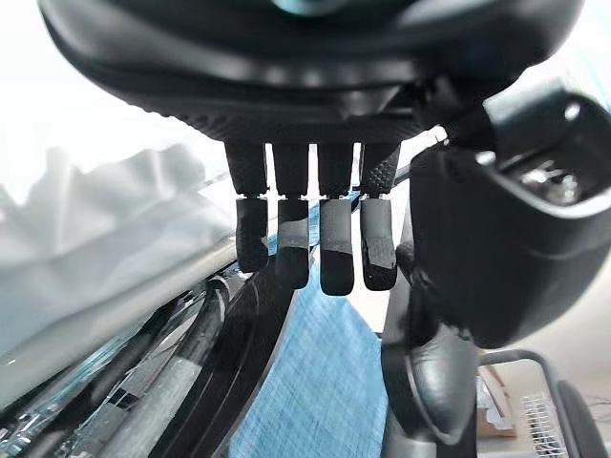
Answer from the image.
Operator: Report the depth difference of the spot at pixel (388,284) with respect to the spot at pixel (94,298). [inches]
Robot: -1.2
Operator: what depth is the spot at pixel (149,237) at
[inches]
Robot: 6.9
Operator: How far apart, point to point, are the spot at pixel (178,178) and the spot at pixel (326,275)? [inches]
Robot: 4.8
